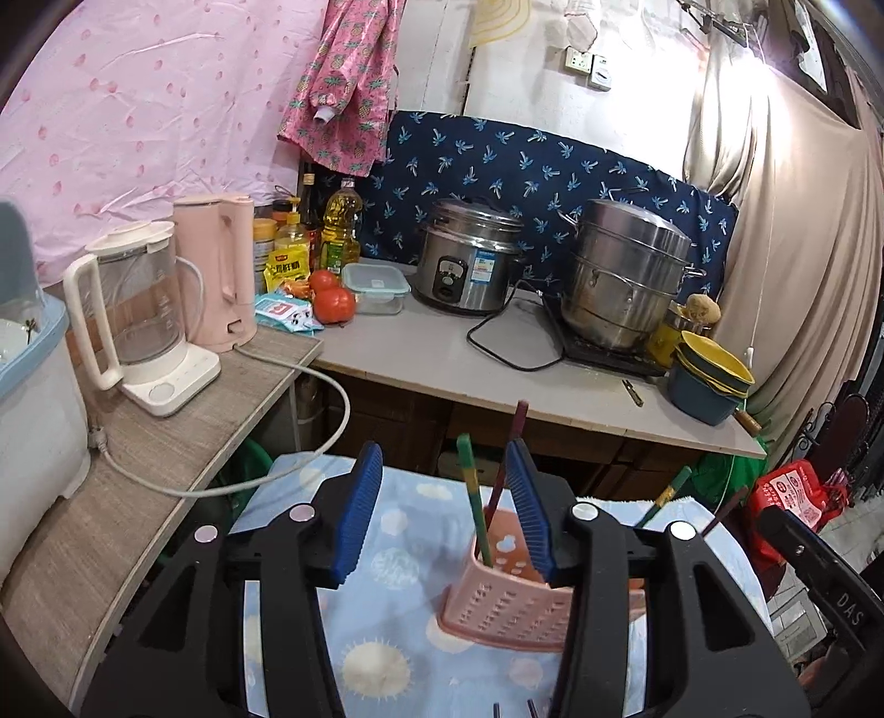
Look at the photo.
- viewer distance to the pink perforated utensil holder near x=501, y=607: 20.8 centimetres
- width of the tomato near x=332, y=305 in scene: 8.7 centimetres
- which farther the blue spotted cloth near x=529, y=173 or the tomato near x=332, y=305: the blue spotted cloth
